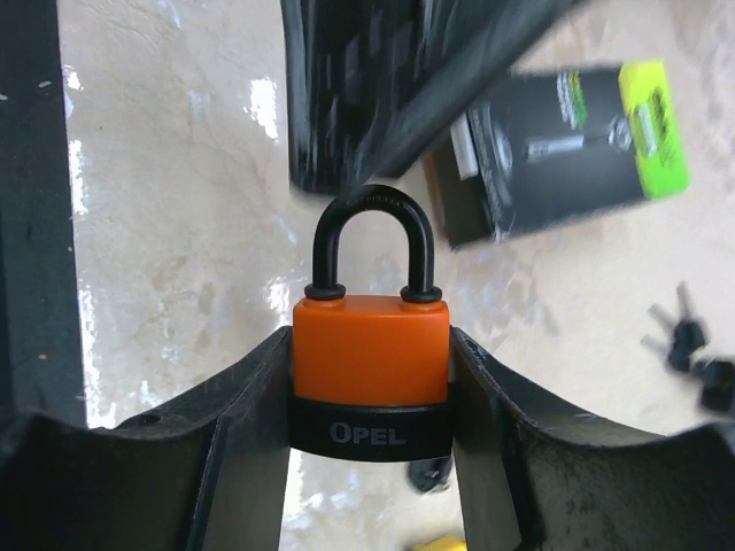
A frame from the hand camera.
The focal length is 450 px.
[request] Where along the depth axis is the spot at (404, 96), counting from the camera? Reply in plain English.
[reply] Measured from the camera, the spot at (404, 96) is 76 mm away.
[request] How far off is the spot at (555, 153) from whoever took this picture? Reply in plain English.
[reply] From where the picture was taken, the spot at (555, 153) is about 280 mm away.
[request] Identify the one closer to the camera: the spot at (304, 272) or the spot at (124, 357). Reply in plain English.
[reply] Weighing the spot at (304, 272) against the spot at (124, 357) for camera distance, the nearer is the spot at (124, 357).
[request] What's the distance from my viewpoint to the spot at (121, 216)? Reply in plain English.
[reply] The distance from the camera to the spot at (121, 216) is 255 mm.
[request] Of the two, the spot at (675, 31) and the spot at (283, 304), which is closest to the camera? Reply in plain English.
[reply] Comparing how far the spot at (675, 31) and the spot at (283, 304) are from the camera, the nearer is the spot at (283, 304).
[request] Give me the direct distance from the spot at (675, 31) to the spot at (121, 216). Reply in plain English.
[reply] The distance from the spot at (675, 31) to the spot at (121, 216) is 533 mm.
